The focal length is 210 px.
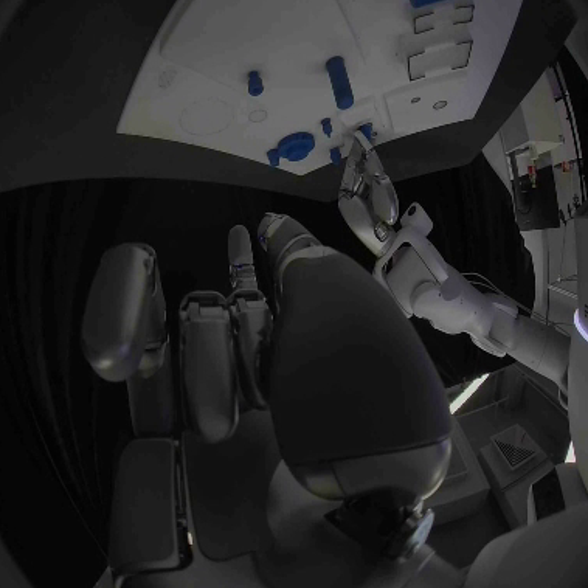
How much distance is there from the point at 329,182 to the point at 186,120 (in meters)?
0.48

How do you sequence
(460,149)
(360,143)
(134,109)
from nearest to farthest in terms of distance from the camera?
(134,109), (360,143), (460,149)

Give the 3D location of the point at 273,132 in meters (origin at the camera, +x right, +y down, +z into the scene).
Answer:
(-0.028, -0.183, 0.259)

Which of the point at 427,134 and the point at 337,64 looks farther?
the point at 427,134

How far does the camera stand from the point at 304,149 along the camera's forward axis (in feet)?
0.99

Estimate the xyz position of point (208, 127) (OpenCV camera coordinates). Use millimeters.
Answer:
(-104, -163, 209)

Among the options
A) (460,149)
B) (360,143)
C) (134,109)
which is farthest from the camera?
(460,149)

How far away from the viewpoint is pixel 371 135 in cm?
27.4

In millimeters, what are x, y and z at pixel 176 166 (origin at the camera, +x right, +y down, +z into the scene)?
(-188, -162, 274)

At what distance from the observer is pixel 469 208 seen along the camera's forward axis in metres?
0.92

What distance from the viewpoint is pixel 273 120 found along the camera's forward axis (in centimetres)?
23.1

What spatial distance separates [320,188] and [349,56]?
0.53 metres

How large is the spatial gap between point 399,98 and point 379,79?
0.05 meters

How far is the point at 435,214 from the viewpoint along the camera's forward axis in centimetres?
96.6

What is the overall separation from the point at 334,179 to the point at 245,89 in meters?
0.47

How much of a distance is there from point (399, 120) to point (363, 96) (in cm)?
9.1

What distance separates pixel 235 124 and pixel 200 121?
44mm

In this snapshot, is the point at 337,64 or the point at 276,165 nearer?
the point at 337,64

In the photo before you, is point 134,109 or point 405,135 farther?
point 405,135

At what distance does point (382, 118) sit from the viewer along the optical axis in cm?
25.2

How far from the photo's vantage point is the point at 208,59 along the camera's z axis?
10.7 centimetres

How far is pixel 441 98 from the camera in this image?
0.19 m

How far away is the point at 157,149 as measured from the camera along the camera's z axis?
21.4cm
